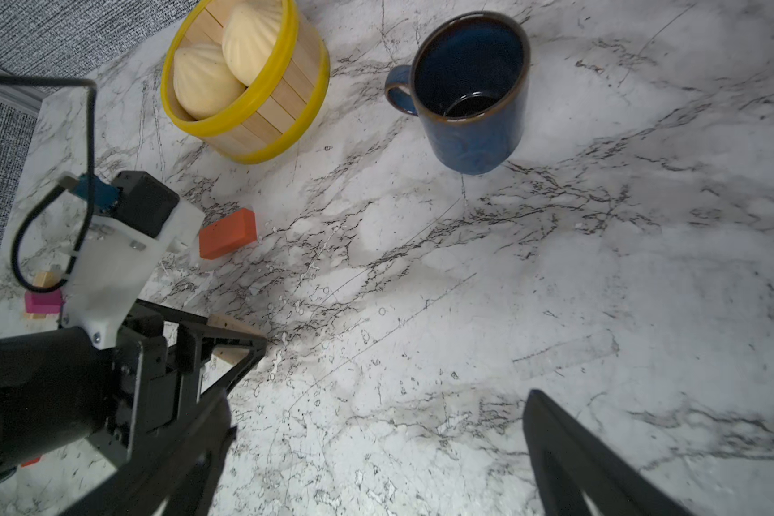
To crop the mug out of the photo while keeping the orange block located at [230, 233], which edge should you trim from: bottom or top?
=> Top.
To back off from the mug, should the gripper head left or right in the camera's view?
=> Left.
Put a dot at the midpoint of the orange block located at [230, 233] and the mug: is the mug to the dot's right or left?
=> Right.
As the camera sees it, are both 'the gripper isn't right of the orange block located at [230, 233]' and 'the orange block located at [230, 233] isn't left of the gripper' true?
=> No.
Measuring distance in pixels from the image's bottom edge, which of the orange block located at [230, 233] or the mug is farther?
=> The mug.
